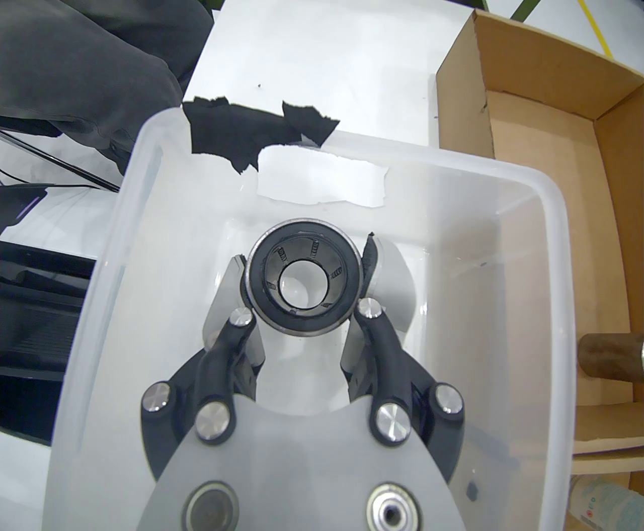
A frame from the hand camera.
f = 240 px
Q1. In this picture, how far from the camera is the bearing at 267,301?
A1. ~0.105m.

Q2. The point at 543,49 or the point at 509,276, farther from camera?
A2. The point at 543,49.

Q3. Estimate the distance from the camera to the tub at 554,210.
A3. ~0.105m.

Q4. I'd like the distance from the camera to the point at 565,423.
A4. ~0.086m.

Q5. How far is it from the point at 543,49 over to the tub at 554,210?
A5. ~0.214m.

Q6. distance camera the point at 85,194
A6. ~0.444m.

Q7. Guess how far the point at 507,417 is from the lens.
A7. ~0.106m.

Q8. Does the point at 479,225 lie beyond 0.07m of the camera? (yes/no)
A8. Yes.

